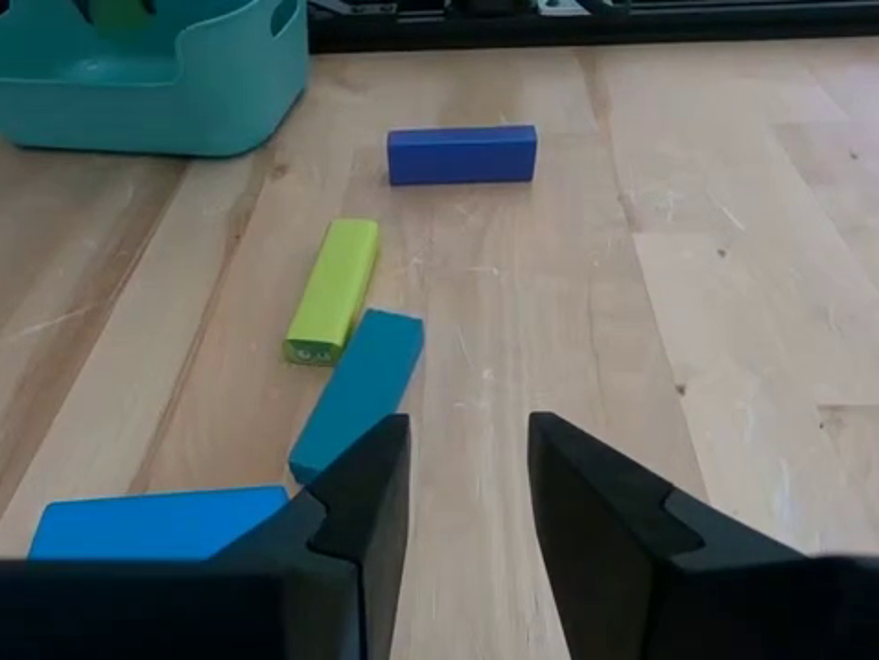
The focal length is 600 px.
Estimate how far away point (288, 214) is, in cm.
30.7
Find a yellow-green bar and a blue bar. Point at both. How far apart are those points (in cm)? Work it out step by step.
Yellow-green bar: pixel (330, 290), depth ≈ 24.8 cm
Blue bar: pixel (461, 155), depth ≈ 30.5 cm
Gap across the image ≈ 9.4 cm
Depth gap = 30.5 - 24.8 = 5.7 cm
Distance = √(gap across the image² + depth gap²) = √(9.4² + 5.7²) = 11.0 cm
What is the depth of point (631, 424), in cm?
21.1
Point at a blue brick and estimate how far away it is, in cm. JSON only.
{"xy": [159, 522], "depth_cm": 18.0}
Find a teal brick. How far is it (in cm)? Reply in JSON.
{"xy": [356, 391], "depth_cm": 21.2}
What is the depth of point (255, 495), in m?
0.18
